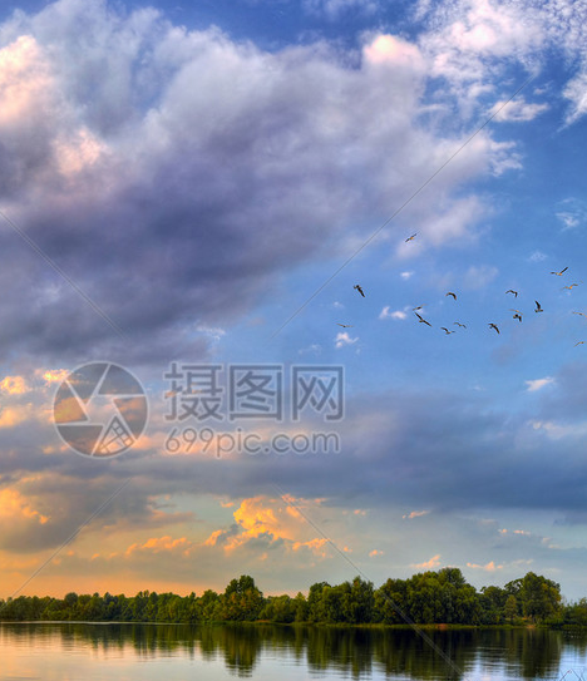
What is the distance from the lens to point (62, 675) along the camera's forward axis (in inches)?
2009

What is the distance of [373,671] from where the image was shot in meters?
58.0

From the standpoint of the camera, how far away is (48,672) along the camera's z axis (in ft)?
173

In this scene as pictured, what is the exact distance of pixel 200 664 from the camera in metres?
62.4

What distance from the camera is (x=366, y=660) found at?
227 ft

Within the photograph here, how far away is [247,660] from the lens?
6843 cm
